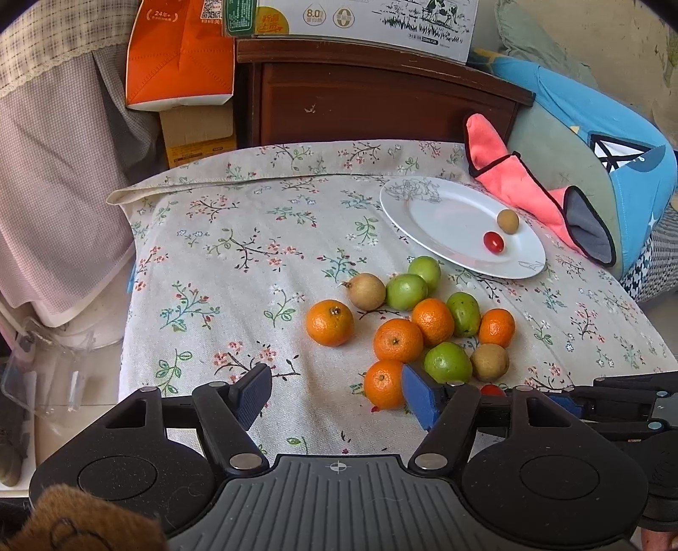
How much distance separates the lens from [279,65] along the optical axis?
304 millimetres

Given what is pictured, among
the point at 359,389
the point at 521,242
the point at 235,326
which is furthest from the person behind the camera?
the point at 521,242

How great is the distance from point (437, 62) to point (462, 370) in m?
0.398

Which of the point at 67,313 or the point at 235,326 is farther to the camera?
the point at 67,313

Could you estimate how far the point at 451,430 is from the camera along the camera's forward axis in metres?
0.071

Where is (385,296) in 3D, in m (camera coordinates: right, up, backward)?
(0.034, -0.002, -0.233)

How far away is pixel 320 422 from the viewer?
17.1 cm

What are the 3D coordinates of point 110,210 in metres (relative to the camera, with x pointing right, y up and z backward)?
(-0.354, 0.128, -0.383)

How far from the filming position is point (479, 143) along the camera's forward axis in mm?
434

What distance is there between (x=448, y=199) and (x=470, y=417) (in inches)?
14.06

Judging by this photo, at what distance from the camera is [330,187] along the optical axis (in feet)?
1.207

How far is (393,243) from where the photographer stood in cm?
29.4

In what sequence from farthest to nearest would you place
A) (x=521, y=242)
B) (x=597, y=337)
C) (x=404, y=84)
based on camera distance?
1. (x=404, y=84)
2. (x=521, y=242)
3. (x=597, y=337)

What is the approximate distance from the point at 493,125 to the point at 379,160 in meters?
0.252

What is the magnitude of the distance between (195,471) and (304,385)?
135 millimetres

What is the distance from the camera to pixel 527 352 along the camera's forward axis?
0.718ft

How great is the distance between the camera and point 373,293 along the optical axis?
0.734 ft

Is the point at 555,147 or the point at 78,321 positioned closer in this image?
the point at 555,147

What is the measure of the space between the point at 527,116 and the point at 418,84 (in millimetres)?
245

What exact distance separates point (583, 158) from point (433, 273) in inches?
15.12

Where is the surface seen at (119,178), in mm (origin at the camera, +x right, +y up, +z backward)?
(-330, 172, -368)

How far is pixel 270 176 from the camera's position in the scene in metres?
0.361
